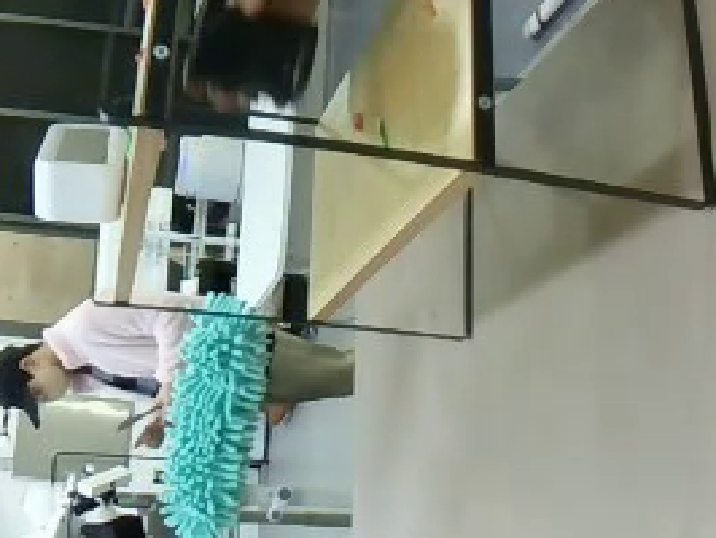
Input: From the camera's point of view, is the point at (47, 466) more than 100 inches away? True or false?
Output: True.
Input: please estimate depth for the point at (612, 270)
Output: About 0.682 meters.
